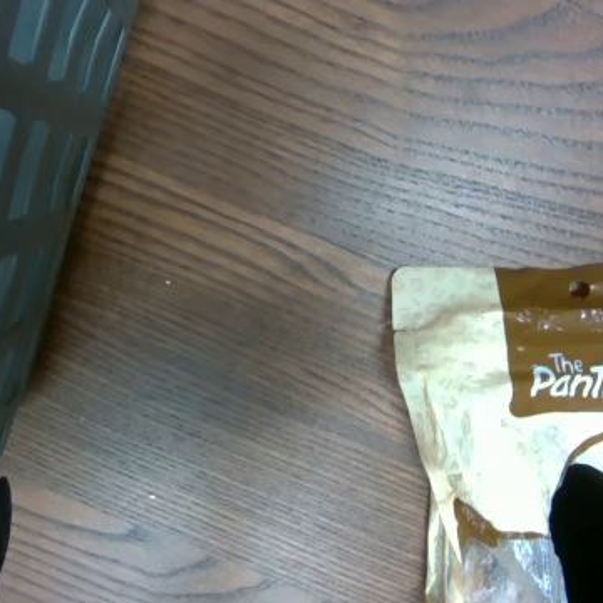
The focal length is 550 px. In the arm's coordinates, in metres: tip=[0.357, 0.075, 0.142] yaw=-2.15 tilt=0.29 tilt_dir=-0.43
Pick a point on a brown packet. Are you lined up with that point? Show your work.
Brown packet: at (597, 365)
Going straight down, the gripper lands at: (276, 324)
Error right in the image ≈ 0.129 m
Error up in the image ≈ -0.010 m
Image right, in the arm's axes = (cos(yaw), sin(yaw)) = (cos(-2.15), sin(-2.15)) = (-0.547, -0.837)
Image up, in the arm's axes = (-sin(yaw), cos(yaw)) = (0.837, -0.547)
Move = error right × image right + error up × image up = 0.129 × (-0.547, -0.837) + (-0.010) × (0.837, -0.547) = (-0.079, -0.103) m
New position = tip + move = (0.357, 0.075) + (-0.079, -0.103) = (0.278, -0.028) m
Length of the move = √((-0.079)² + (-0.103)²) = 0.130 m
Lined up (within 0.02 m)? 0.130 ≥ 0.02, so no
